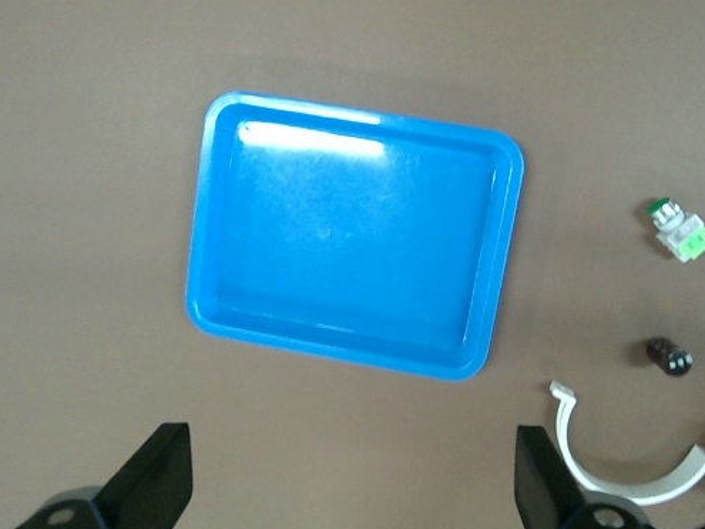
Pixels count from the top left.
The spot at [84, 19] sits 61cm from the camera.
The camera depth at the capacitor seen at [668, 357] is 54cm.
Measured from the camera, the spot at [628, 116] is 54cm away.
A string stretched from the blue tray seen at [355, 233] to the capacitor seen at [668, 357] would measure 35cm.
From the lens, the blue tray seen at [355, 233] is about 61cm away.
The distance between the camera and the spot at [379, 494] comes out to 65cm.
The real-world distance between the spot at [84, 19] and the spot at [453, 351] is approximately 55cm.
Measured point to point, the spot at [628, 116] and the spot at [212, 425] are 58cm apart.
